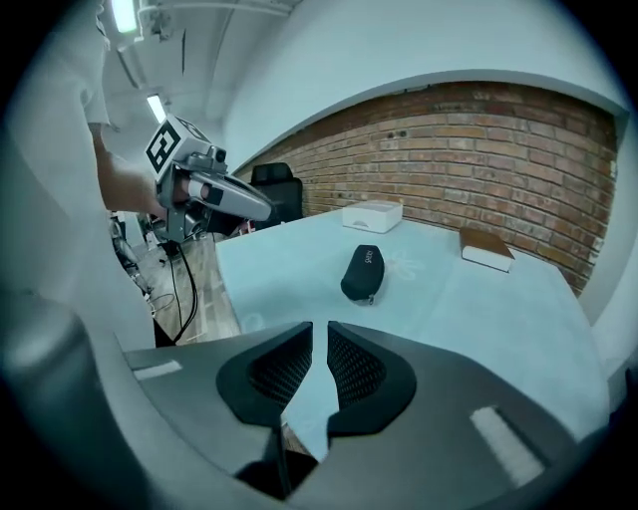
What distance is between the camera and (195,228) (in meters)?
0.17

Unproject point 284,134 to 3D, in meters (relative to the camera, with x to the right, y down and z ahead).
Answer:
(-0.313, -1.050, 1.173)

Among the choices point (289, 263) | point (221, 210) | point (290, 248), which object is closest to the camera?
point (221, 210)

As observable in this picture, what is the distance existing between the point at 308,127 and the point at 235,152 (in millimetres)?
2280

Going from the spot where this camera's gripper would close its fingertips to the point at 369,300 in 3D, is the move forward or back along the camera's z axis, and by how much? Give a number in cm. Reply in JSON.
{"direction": "forward", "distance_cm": 15.3}

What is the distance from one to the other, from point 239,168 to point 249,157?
103.1 centimetres

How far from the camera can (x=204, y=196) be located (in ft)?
0.46

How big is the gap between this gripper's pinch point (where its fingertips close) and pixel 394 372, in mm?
69

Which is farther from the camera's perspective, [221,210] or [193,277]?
[193,277]

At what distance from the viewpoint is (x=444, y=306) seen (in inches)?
8.50

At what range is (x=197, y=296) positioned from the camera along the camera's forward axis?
1.30 meters

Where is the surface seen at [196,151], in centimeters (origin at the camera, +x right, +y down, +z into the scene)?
(-15.3, -12.2, 13.9)

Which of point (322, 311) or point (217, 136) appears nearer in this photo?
point (322, 311)

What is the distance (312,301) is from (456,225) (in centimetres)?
72.5

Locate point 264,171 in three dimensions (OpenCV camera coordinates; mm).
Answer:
(-438, -629, 1107)

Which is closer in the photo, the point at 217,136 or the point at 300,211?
the point at 300,211

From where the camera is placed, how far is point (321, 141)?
3.301ft

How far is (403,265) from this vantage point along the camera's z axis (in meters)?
0.35

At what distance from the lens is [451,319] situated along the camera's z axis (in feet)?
0.62

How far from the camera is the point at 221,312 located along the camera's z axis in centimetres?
112.6

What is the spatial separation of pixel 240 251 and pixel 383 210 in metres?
0.55

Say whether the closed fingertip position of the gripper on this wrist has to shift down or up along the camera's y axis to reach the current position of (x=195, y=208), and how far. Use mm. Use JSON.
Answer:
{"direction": "up", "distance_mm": 109}

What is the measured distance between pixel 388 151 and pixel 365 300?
795 mm

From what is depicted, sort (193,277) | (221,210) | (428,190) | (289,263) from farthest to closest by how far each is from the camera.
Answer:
1. (193,277)
2. (428,190)
3. (289,263)
4. (221,210)

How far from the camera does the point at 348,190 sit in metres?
0.97

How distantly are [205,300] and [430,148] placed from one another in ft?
6.67

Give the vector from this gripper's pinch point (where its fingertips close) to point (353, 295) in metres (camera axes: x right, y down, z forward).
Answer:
(0.066, 0.026, 0.144)
